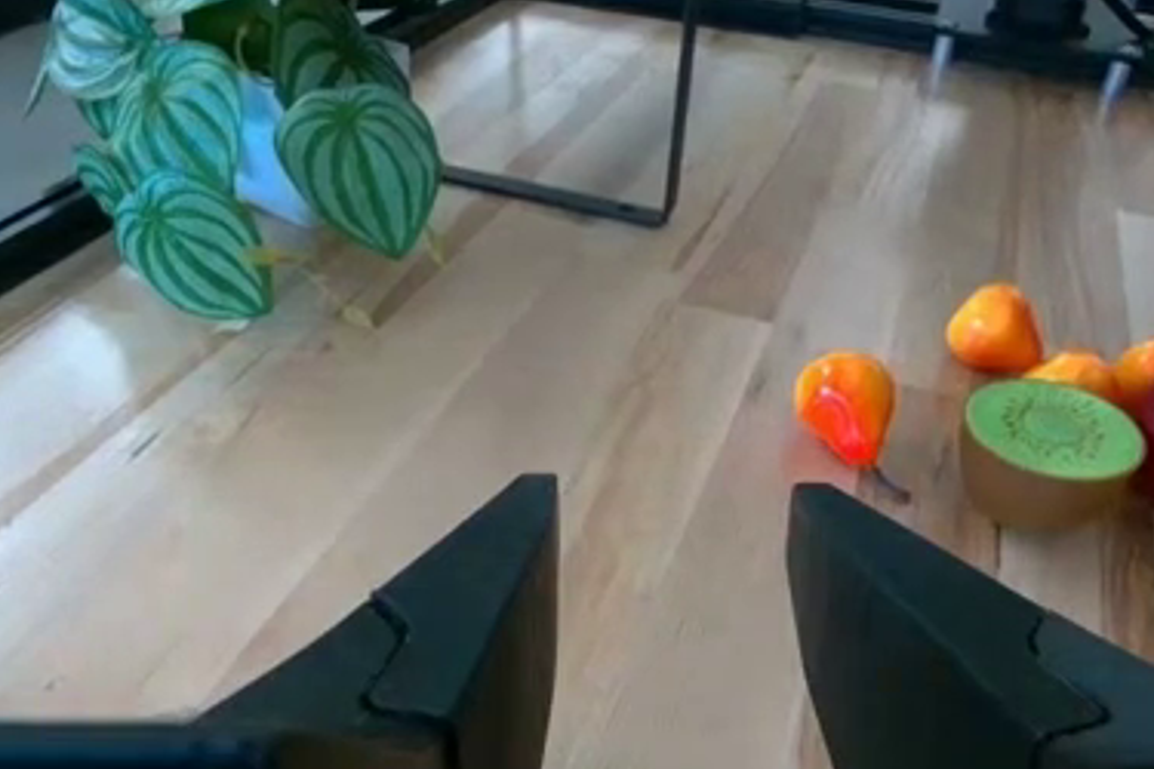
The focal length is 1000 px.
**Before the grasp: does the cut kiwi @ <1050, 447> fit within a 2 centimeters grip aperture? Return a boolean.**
False

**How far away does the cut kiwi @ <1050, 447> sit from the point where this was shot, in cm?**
28.3

